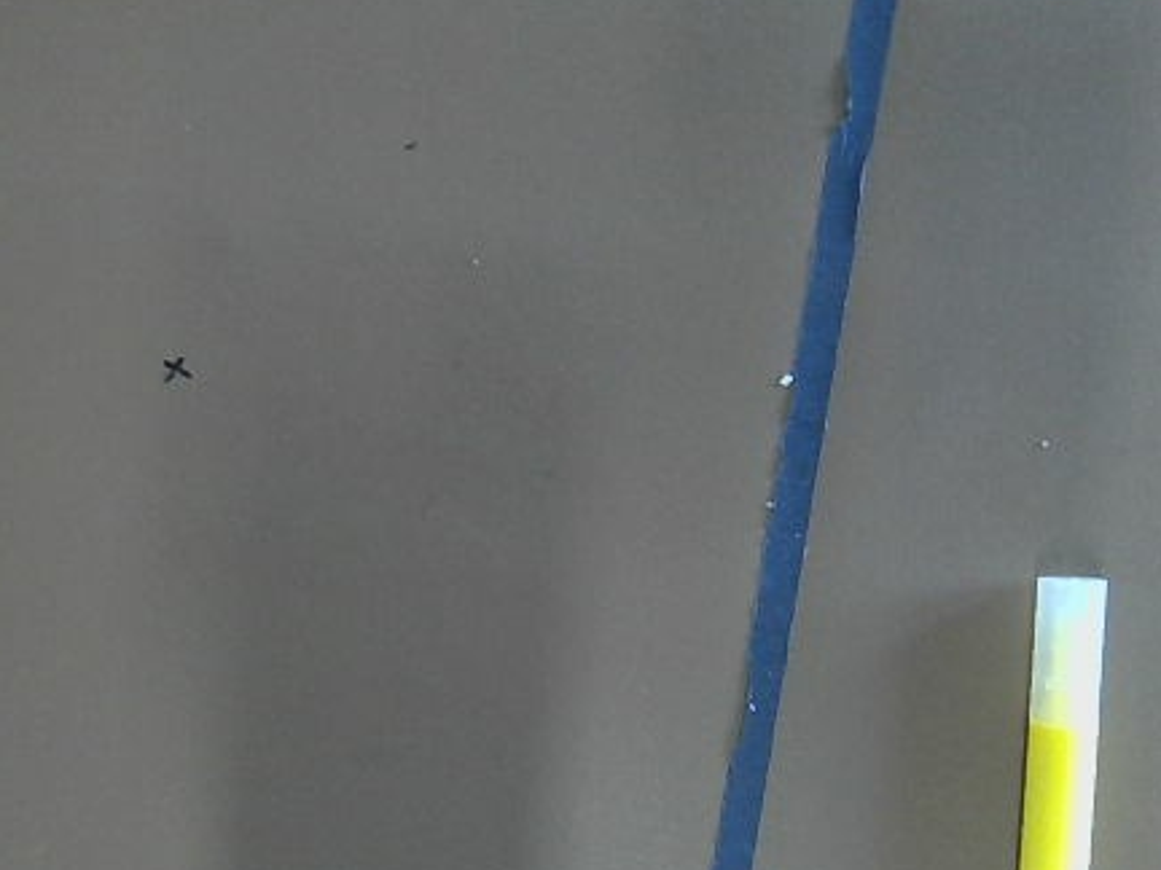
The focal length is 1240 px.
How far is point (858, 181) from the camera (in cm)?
30.1
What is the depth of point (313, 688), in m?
0.33
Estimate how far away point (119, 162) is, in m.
0.33
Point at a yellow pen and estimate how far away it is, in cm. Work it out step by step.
Location: (1068, 600)
Edges: (1022, 842), (1089, 847)
Size in pixels = sqrt((1089 - 1022)^2 + (847 - 842)^2) = 67 px
True size ≈ 1.6 cm
Depth = focal length * true size / size in pixels = 1240 * 1.6 / 67 = 29.6 cm
